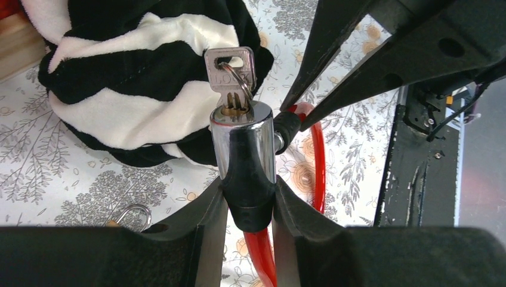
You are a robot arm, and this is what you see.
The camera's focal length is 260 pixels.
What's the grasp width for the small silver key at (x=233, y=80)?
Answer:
1.8 cm
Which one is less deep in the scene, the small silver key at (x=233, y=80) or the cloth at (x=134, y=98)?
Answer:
the small silver key
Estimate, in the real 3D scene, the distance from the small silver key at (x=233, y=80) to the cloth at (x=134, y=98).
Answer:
15.8 cm
